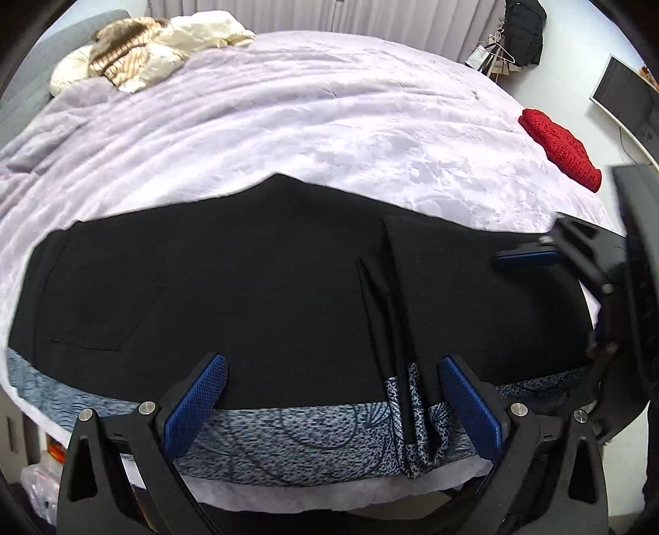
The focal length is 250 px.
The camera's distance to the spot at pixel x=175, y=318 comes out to 140 mm.
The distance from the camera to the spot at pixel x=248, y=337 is 141 mm.
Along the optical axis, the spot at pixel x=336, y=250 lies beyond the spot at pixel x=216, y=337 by 39 mm.
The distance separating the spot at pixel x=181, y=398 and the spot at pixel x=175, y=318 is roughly 79 mm.
